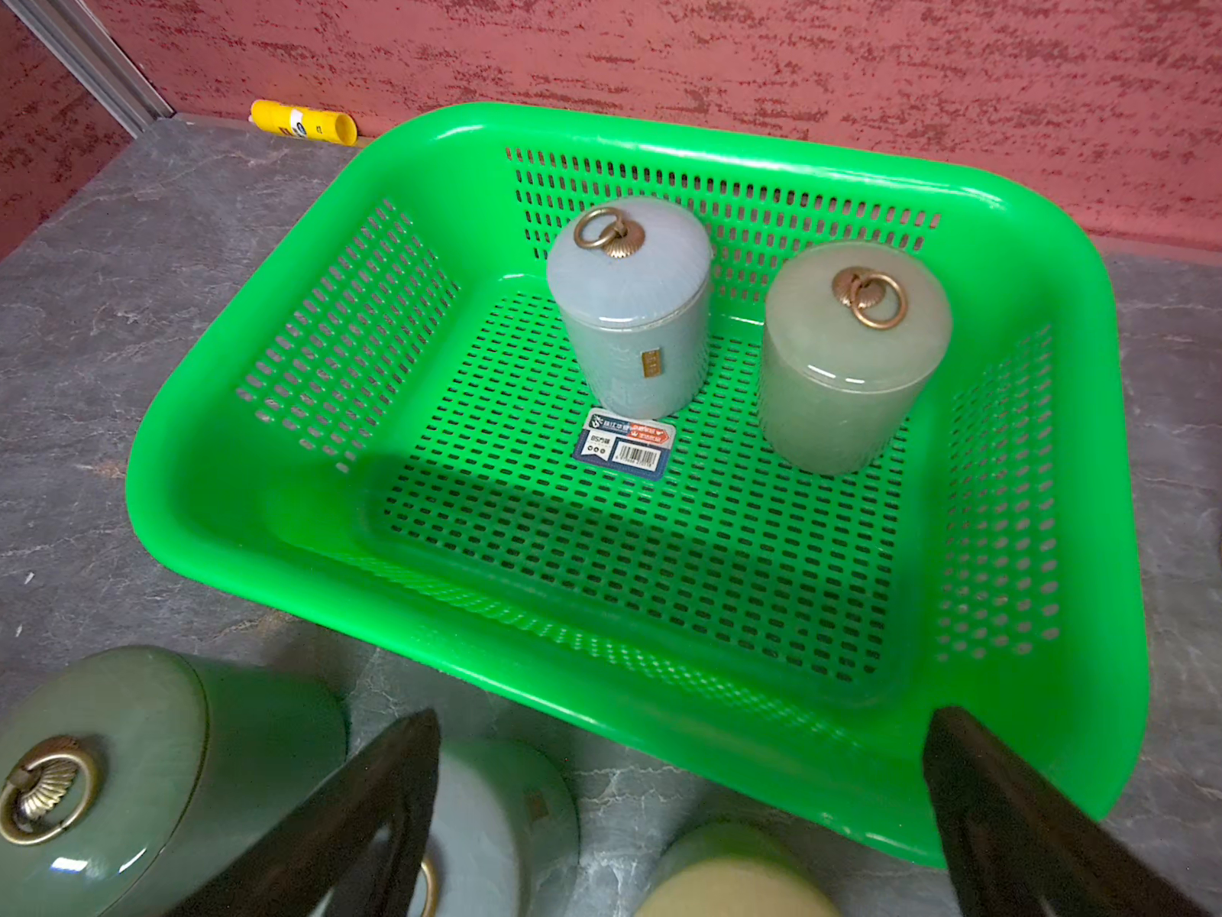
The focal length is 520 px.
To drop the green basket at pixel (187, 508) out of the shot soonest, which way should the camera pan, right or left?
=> right
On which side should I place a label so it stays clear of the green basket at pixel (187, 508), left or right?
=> right
